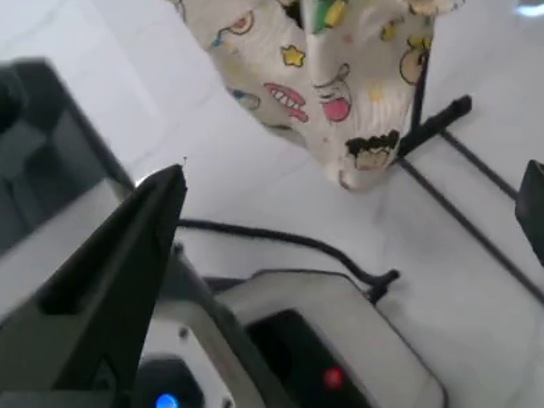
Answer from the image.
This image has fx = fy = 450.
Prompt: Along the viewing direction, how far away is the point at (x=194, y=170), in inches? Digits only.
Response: 48.5

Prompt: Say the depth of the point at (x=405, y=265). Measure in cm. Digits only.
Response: 101.2

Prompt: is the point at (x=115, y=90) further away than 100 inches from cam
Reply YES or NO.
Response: NO.

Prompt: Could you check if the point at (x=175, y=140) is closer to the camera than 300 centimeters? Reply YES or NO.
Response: YES.

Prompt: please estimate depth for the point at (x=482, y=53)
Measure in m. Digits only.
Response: 1.252

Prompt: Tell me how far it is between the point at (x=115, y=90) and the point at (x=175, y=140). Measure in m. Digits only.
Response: 0.306

